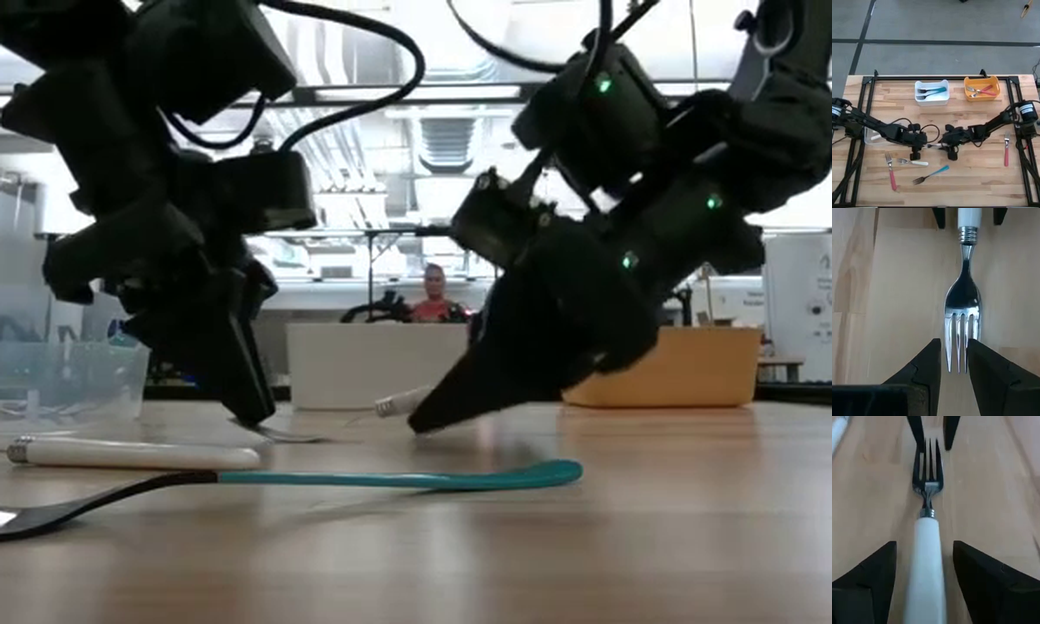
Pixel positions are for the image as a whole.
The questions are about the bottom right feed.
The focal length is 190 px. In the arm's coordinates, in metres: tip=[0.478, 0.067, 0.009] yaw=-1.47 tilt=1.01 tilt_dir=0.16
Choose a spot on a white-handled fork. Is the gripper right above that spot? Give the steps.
White-handled fork: pixel (925, 549)
Where the gripper would land: (929, 549)
Gap right in the image ≈ -0.002 m
Gap up in the image ≈ -0.006 m
Image right, in the arm's axes = (cos(yaw), sin(yaw)) = (cos(-1.47), sin(-1.47)) = (0.101, -0.995)
Image up, in the arm's axes = (-sin(yaw), cos(yaw)) = (0.995, 0.101)
Move = gap right × image right + gap up × image up = -0.002 × (0.101, -0.995) + (-0.006) × (0.995, 0.101) = (-0.006, 0.001) m
Goal = tip + move = (0.478, 0.067) + (-0.006, 0.001) = (0.472, 0.068) m
Length of the move = √((-0.006)² + 0.001²) = 0.006 m
Lined up (within 0.02 m)? 0.006 < 0.02, so yes
